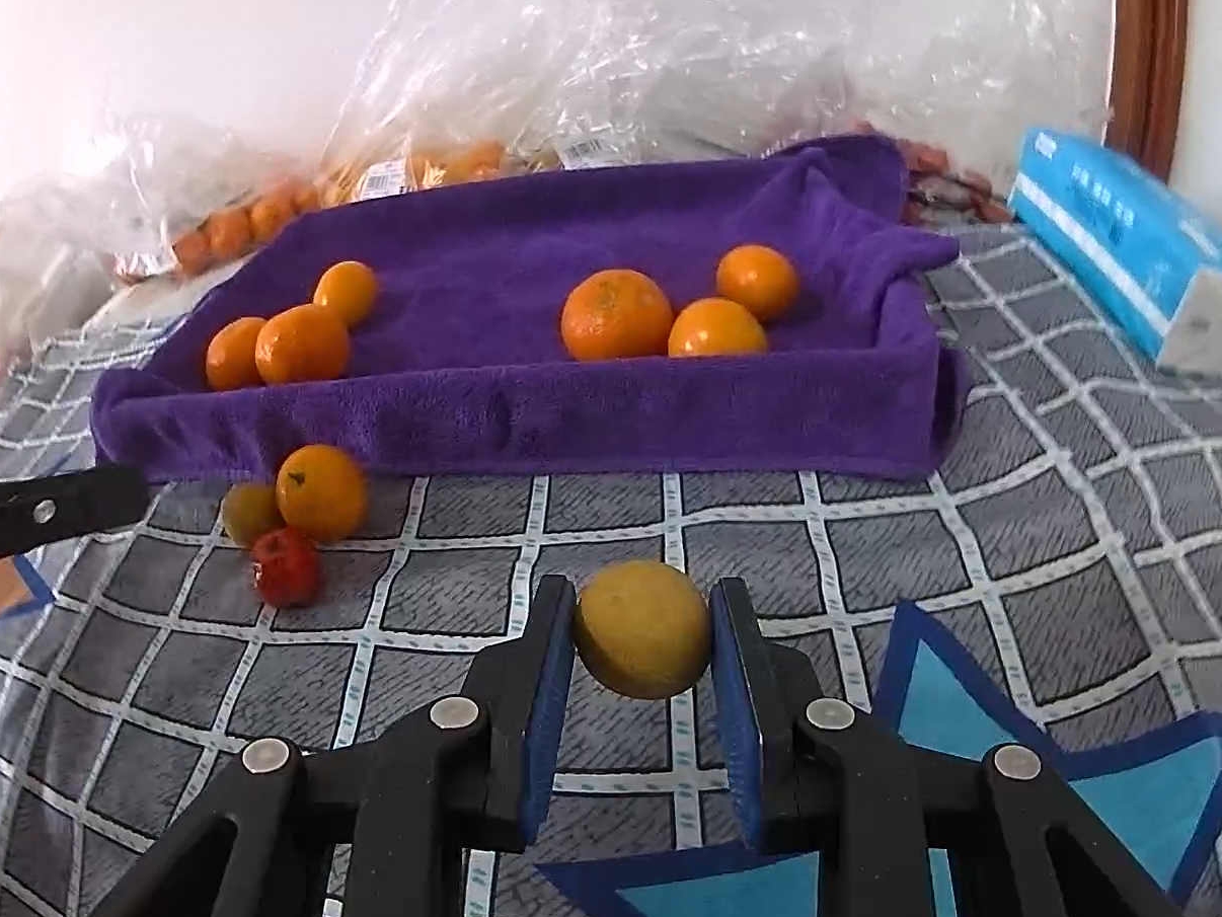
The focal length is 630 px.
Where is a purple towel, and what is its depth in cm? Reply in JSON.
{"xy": [464, 380], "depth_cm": 18.7}
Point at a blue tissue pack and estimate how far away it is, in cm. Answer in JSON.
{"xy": [1094, 211], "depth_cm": 23.4}
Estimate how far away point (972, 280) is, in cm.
27.4
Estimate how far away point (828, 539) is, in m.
0.171
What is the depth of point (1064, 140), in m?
0.258
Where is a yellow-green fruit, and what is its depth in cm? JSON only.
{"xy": [643, 617], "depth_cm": 10.3}
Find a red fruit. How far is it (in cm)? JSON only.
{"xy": [284, 558], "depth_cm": 16.2}
